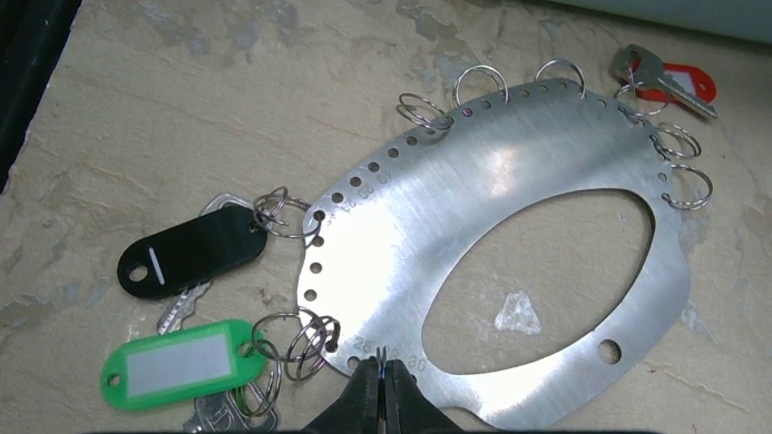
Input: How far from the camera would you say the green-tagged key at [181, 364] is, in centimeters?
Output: The green-tagged key at [181, 364] sits about 14.4 cm away.
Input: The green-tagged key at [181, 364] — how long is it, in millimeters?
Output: Estimated 44 mm.
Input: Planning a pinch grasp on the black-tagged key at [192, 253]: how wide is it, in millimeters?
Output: It measures about 22 mm.
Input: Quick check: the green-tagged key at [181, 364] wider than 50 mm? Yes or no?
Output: No.
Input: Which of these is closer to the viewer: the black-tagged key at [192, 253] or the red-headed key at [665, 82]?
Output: That's the black-tagged key.
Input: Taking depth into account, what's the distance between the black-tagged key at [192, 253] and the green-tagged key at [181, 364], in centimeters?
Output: Roughly 3.6 cm in a straight line.
